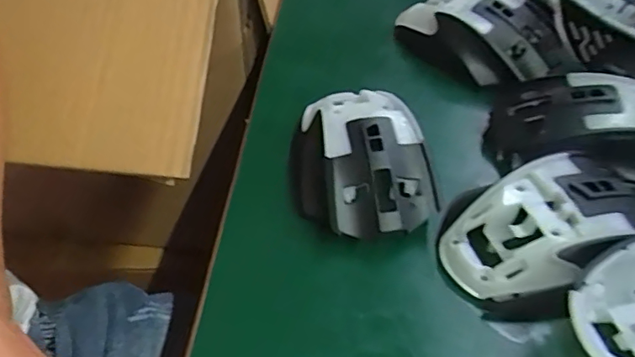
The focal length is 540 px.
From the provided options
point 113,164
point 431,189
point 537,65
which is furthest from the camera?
point 537,65

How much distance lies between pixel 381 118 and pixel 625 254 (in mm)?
130

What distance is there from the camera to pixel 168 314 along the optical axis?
14.01 inches

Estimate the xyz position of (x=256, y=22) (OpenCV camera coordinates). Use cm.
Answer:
(-5.1, -12.8, 44.3)

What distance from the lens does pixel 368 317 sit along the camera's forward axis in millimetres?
259

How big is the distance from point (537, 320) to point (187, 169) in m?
0.205

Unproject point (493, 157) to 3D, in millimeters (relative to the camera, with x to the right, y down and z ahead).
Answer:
(105, -13, 334)

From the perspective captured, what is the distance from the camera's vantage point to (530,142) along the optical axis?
0.315 m

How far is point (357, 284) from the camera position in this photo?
0.891 feet

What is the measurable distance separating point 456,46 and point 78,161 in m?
0.254

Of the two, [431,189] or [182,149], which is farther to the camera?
[182,149]

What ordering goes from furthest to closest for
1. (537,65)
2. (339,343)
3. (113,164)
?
(537,65) > (113,164) > (339,343)

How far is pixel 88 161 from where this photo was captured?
322 millimetres

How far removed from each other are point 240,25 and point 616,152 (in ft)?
0.917

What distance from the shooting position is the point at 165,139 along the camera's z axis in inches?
12.90

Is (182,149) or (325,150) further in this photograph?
(182,149)

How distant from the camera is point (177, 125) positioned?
0.331m

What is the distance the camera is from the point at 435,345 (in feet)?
0.826

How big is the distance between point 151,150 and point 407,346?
18.5cm

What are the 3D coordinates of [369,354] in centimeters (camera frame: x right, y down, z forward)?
(2.3, 8.0, 24.8)

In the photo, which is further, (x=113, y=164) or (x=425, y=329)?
(x=113, y=164)

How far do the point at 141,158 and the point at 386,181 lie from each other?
0.485ft

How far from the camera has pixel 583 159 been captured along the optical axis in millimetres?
286
